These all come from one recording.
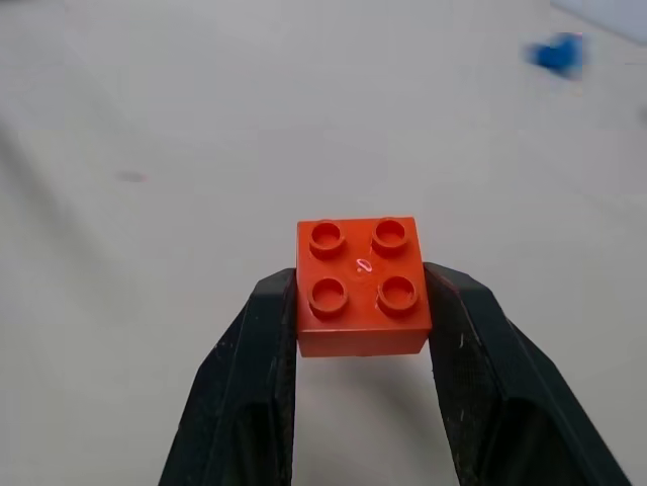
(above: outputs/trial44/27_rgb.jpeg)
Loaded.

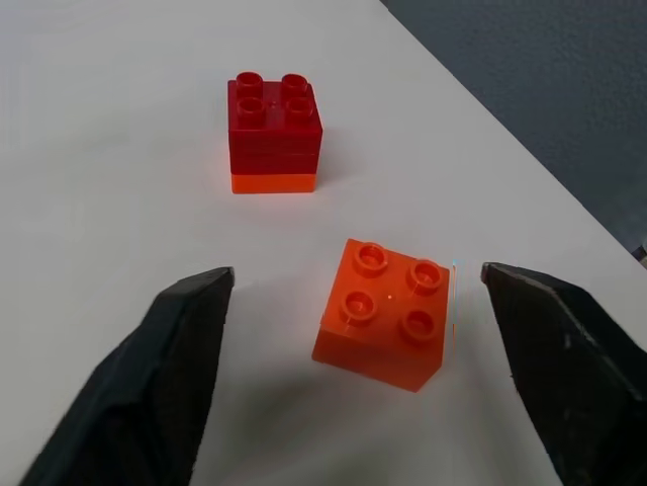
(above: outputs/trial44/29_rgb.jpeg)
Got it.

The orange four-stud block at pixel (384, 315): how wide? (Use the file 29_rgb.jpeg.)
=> The orange four-stud block at pixel (384, 315): about 3.1 cm.
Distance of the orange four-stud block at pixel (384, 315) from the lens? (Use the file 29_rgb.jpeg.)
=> About 10.4 cm from the camera.
